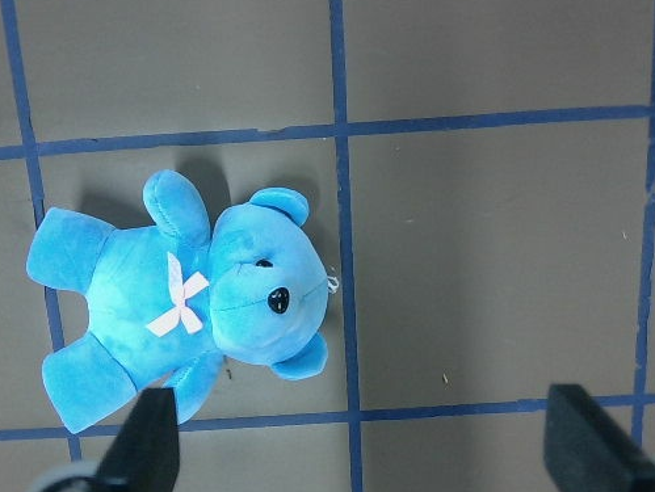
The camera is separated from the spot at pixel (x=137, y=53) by 45.5 cm.
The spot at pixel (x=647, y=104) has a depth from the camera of 47.3 cm.
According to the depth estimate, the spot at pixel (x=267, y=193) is 44.4 cm from the camera.
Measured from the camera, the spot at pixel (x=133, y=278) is 42.1 cm away.
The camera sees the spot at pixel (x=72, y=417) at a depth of 41.1 cm.
